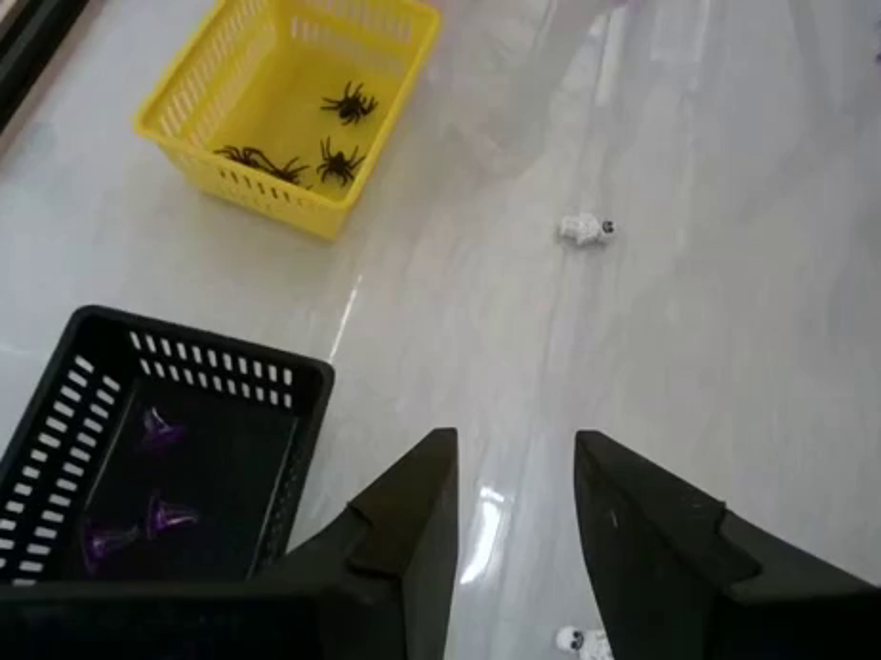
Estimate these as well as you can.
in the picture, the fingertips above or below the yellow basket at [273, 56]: Below.
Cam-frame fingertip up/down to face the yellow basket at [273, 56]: Up.
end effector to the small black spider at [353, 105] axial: 31.5 cm.
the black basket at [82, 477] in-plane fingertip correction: Left: 18.1 cm and down: 9.2 cm.
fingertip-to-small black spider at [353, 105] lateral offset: Left: 7.9 cm.
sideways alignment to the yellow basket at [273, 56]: Left: 13.0 cm.
